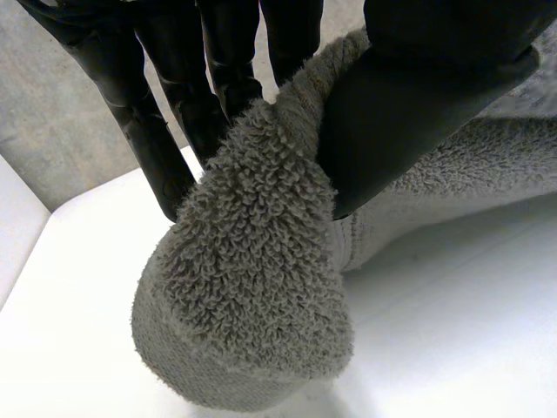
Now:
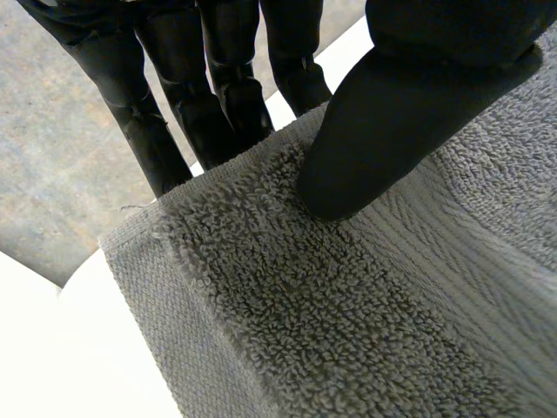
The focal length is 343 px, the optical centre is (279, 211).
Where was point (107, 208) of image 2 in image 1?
[112, 156]
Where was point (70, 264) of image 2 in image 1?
[64, 194]
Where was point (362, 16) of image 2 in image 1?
hidden
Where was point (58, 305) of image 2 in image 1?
[47, 225]
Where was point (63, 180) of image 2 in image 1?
[83, 121]
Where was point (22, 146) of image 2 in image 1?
[57, 82]
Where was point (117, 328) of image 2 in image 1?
[106, 249]
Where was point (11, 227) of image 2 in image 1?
[24, 147]
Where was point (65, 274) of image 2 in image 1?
[56, 202]
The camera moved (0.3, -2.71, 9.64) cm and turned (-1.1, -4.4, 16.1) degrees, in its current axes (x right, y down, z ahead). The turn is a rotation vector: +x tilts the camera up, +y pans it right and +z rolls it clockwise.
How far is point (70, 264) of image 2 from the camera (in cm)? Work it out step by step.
In image 1: (64, 194)
Lens distortion: small
Without the rotation = (64, 194) rotated by (1.1, 4.4, -16.1) degrees = (101, 242)
Parallax in x = 101 - 70 = 31 px
Pixels from centre = 101 - 279 = -178 px
Depth = (focal length × move right - pixels from centre × move ahead) / parallax = (343 × 0.3 - (-178) × 9.64) / 31 = (102.9 - (-1715.92)) / 31 = 1818.82 / 31 = 58.7 cm
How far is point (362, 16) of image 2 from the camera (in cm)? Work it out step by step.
In image 1: hidden, so can't triangulate
Depth by eye ≈ 61.5 cm
